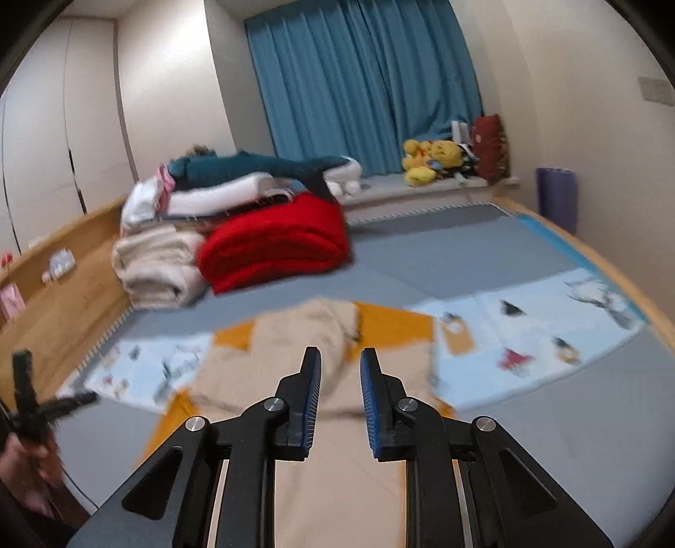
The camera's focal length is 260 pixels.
Prompt: i need the depth for the point at (214, 103)
A rough figure will do. Reply in plain English.
Response: The camera sees the point at (214, 103) at a depth of 1.1 meters.

Prompt: Would you say the point at (517, 220) lies more than 0.51 meters from where the camera is?
Response: Yes.

Prompt: Need depth of the point at (272, 146) from the camera. A rough figure will do. Reply in plain English.
Response: The depth of the point at (272, 146) is 1.8 meters.

Prompt: camera distance: the point at (446, 202) less than the point at (306, 146)?
Response: Yes.

Prompt: Distance of the point at (286, 143) from the lens? A rough figure will do. Reply in plain English.
Response: Along the camera's viewing axis, the point at (286, 143) is 1.8 meters out.

Prompt: What depth would a depth sensor at the camera report for the point at (444, 357)? A rough figure will do. Reply in plain English.
Response: The camera sees the point at (444, 357) at a depth of 0.5 meters.

